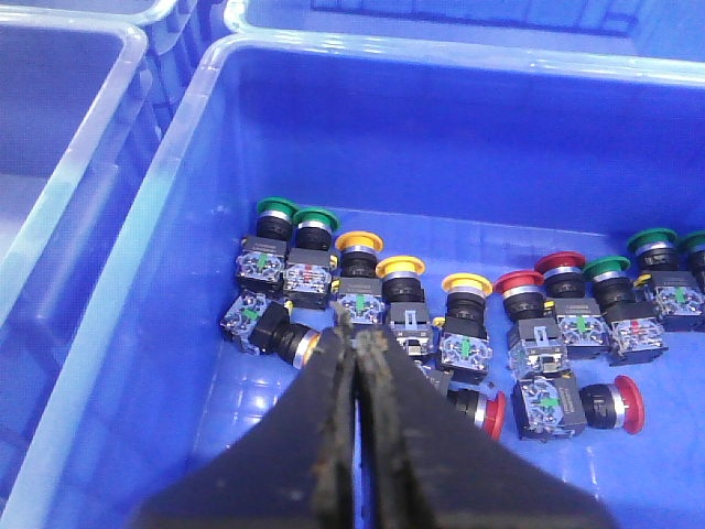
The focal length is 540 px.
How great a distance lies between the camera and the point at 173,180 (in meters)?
0.285

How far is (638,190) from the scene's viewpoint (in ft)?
1.394

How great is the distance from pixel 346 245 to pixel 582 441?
21.5 cm

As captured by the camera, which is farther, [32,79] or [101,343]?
[32,79]

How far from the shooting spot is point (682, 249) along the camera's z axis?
0.438 meters

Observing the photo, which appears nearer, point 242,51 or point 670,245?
point 242,51

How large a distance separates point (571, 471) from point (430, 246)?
19.4cm

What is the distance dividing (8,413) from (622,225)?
17.62 inches

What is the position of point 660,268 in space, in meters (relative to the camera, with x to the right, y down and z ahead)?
(0.238, 0.022, 0.423)

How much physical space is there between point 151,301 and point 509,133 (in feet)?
0.877

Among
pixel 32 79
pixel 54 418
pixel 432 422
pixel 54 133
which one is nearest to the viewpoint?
pixel 432 422

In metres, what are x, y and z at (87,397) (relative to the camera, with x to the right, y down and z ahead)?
(-0.106, 0.063, 0.218)

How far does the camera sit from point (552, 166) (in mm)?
412

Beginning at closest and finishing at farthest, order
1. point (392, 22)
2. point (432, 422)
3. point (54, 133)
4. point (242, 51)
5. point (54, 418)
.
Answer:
point (432, 422) → point (54, 418) → point (242, 51) → point (54, 133) → point (392, 22)

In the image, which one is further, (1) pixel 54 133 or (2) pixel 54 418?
(1) pixel 54 133

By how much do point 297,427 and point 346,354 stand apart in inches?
1.26

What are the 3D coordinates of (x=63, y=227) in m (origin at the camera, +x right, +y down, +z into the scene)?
(-0.146, -0.006, 0.274)

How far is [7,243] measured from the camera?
43.2cm

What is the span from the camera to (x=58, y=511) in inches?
7.89

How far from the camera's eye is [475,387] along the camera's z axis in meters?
0.388

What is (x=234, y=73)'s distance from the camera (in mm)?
360

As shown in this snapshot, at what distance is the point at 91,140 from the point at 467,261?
0.293 metres

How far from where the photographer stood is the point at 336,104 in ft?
1.259
